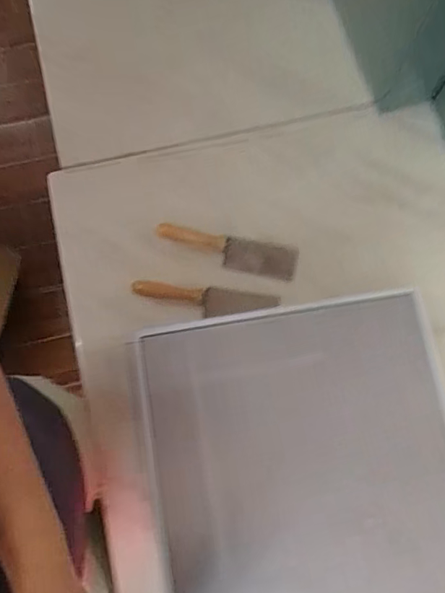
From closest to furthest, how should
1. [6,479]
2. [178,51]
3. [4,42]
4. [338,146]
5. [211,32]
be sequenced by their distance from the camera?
[6,479], [211,32], [178,51], [338,146], [4,42]

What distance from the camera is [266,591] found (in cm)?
42.7

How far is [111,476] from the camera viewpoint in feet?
1.898

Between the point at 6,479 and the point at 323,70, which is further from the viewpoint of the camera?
the point at 323,70

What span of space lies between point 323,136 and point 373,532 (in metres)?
0.542

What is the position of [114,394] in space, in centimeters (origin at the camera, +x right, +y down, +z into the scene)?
(-14.1, 12.8, 60.2)

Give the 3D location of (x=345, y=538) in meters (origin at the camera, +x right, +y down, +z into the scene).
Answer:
(0.118, 0.233, 0.434)

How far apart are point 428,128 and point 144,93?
0.460 meters

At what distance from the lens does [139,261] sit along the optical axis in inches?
25.03

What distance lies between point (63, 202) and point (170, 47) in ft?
0.869

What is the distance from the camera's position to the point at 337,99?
2.242ft

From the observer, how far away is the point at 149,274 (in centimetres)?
64.0

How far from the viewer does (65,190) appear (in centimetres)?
68.3

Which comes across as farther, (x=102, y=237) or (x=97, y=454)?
(x=102, y=237)

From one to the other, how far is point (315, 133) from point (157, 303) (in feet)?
1.172

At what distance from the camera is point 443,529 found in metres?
0.435

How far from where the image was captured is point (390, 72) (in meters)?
0.675

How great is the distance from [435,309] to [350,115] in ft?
1.055

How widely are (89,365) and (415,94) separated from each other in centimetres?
61.6

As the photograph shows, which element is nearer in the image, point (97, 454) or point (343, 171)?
point (97, 454)

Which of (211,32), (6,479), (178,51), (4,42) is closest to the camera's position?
(6,479)

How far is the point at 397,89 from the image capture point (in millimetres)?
682

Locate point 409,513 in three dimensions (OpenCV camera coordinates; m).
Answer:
(0.181, 0.211, 0.437)
